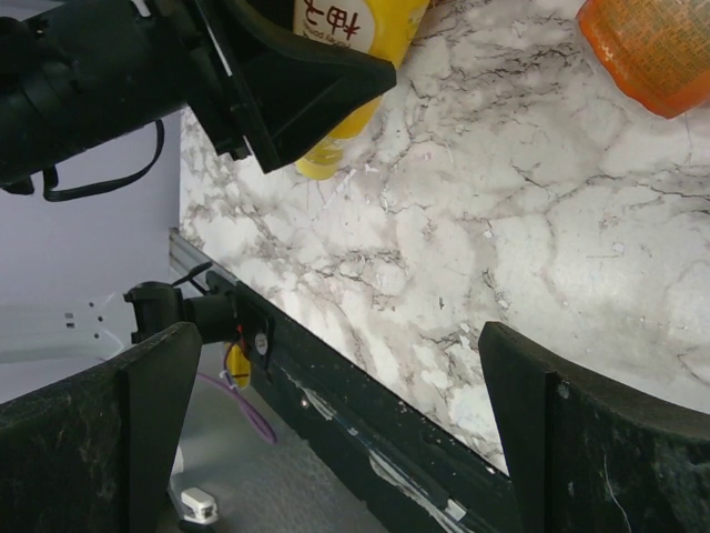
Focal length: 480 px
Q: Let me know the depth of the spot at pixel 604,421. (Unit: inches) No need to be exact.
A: Maybe 3 in.
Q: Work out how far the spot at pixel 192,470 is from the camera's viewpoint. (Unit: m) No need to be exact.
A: Somewhere near 0.88 m.
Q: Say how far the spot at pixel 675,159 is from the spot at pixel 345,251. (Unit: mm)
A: 271 mm
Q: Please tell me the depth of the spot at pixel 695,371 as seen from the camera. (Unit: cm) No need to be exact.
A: About 22 cm.
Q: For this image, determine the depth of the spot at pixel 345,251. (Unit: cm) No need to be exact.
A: 44 cm.
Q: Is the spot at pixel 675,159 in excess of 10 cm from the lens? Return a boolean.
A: True
